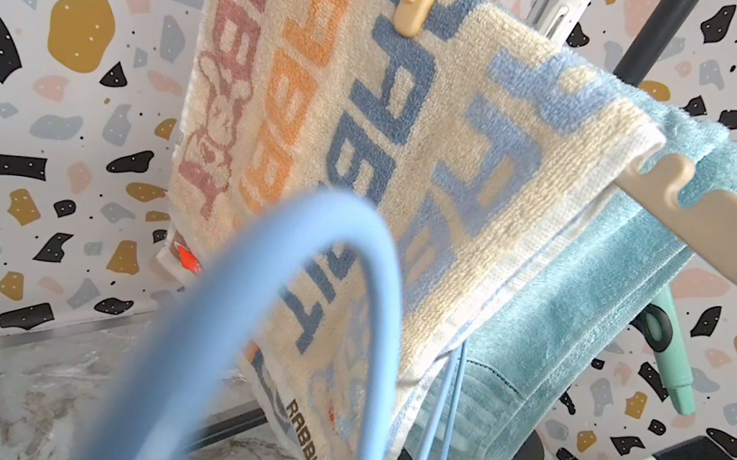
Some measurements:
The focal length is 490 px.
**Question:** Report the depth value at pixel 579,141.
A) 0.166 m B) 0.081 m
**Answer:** A

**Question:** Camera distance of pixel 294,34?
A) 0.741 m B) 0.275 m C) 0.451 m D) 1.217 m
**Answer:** B

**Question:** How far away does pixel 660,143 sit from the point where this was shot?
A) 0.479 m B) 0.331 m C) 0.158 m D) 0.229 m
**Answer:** C

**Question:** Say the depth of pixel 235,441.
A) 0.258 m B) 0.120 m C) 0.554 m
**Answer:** C

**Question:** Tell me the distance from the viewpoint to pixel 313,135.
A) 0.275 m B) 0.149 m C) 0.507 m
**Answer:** A

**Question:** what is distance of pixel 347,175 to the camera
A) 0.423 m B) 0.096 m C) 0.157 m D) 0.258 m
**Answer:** D

